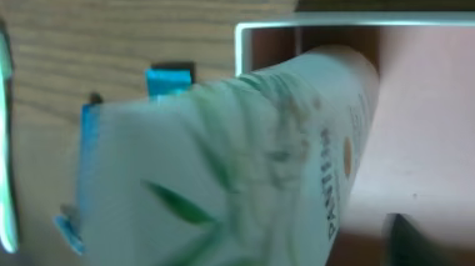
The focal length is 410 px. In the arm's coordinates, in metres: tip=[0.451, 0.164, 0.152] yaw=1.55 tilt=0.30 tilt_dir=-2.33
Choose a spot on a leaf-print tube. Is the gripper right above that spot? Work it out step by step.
Leaf-print tube: pixel (223, 161)
Spot straight below the gripper: (295, 245)
Gap right in the picture ≈ -0.005 m
Gap up in the picture ≈ 0.032 m
Picture right, in the arm's axes = (cos(yaw), sin(yaw)) = (cos(1.55), sin(1.55)) = (0.021, 1.000)
Picture up, in the arm's axes = (-sin(yaw), cos(yaw)) = (-1.000, 0.021)
Move = gap right * picture right + gap up * picture up = -0.005 * (0.021, 1.000) + 0.032 * (-1.000, 0.021) = (-0.032, -0.004) m
Target = tip + move = (0.451, 0.164) + (-0.032, -0.004) = (0.419, 0.160) m
Distance to move = sqrt((-0.032)^2 + (-0.004)^2) = 0.032 m
Lined up (within 0.02 m)? 0.032 >= 0.02, so no
